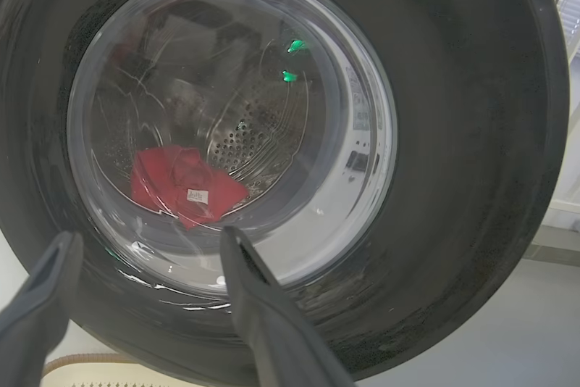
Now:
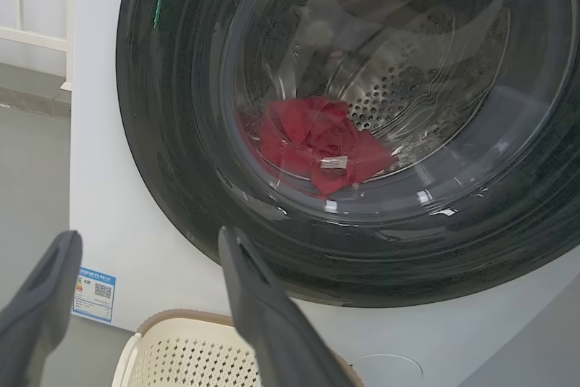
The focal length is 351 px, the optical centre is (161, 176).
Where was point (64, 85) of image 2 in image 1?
out of view
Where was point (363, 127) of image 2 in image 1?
[215, 165]
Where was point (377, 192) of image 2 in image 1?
[231, 221]
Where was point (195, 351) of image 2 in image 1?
out of view
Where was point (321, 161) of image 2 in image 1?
[186, 197]
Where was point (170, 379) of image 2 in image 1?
out of view
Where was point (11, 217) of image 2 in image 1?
out of view
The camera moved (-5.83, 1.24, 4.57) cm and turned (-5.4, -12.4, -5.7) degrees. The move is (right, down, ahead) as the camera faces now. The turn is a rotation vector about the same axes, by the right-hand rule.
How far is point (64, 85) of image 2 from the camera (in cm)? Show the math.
Same point in image 1: out of view, so can't triangulate
Depth ≈ 107.9 cm
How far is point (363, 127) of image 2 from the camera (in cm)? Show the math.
Same point in image 1: (215, 165)
Lens distortion: small
Without the rotation = (215, 165) rotated by (5.4, 12.4, 5.7) degrees = (300, 140)
Shift in x = 300 - 363 = -63 px
Pixels from centre = 300 - 161 = 139 px
Depth = (focal length × move right - pixels from centre × move ahead) / shift = (351 × (-5.83) - 139 × 4.57) / (-63) = (-2046.33 - 635.23) / (-63) = -2681.56 / (-63) = 42.6 cm
